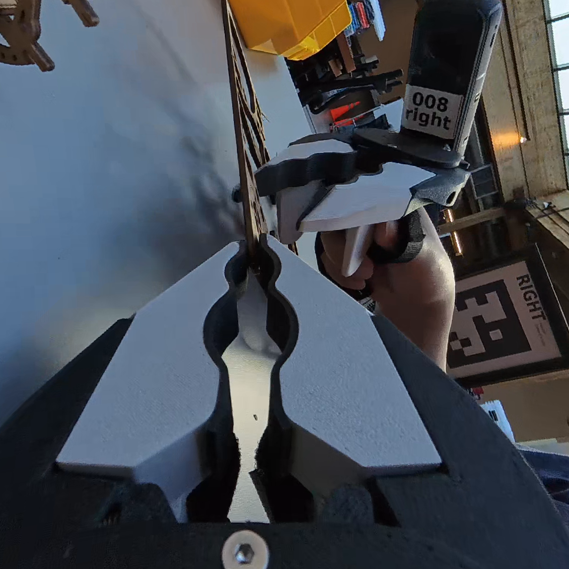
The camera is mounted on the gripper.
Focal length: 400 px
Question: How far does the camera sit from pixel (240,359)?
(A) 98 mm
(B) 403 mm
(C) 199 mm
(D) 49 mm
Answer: C

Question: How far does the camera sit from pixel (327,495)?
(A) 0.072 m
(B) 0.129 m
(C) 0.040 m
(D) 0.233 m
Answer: A

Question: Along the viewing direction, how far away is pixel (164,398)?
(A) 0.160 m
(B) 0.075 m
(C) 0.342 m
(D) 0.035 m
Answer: B

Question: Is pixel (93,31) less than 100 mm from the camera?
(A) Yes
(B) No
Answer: B

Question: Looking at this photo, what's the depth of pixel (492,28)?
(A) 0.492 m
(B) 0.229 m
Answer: B

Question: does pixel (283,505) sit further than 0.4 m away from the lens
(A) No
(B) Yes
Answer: A

